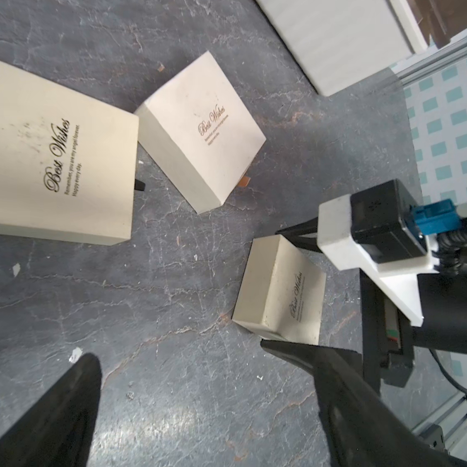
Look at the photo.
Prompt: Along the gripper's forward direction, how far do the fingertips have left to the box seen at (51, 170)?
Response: 7.7 cm

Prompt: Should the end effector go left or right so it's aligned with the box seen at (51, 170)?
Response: Left

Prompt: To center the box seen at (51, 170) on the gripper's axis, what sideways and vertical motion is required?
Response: 8.1 cm left / 4.1 cm up

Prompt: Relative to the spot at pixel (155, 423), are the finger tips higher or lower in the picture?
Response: Higher

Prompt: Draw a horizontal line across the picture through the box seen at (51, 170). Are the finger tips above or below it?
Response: Below

